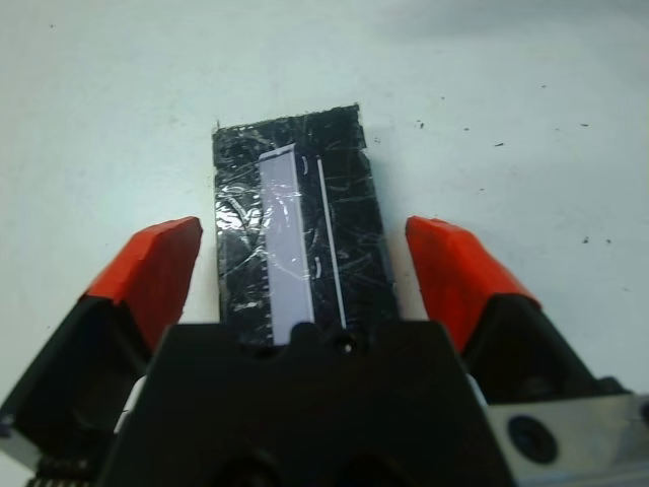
Query: Where in the image can you see a pale strip?
Result: 300,234
Query: Does the surface at 630,140 fall at a range of less than 60 millimetres from the camera? Reply YES or NO.
Result: NO
Query: Distance from camera to the surface at 358,305: does it exceed 160 millimetres? Reply YES or NO.
Result: NO
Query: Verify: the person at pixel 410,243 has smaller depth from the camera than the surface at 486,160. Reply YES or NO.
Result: not found
